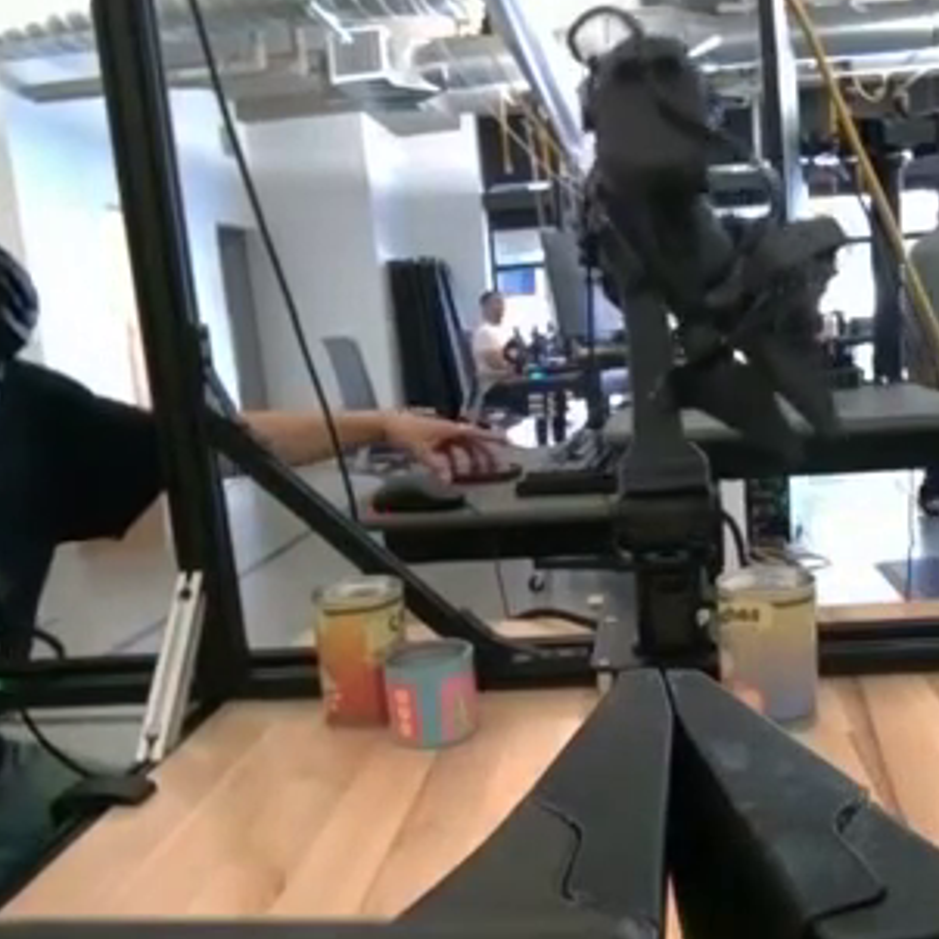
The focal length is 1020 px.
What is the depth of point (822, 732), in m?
0.67
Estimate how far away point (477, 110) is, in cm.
508.2
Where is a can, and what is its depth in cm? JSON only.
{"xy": [766, 620], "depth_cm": 67.8}
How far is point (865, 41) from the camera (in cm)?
517.8
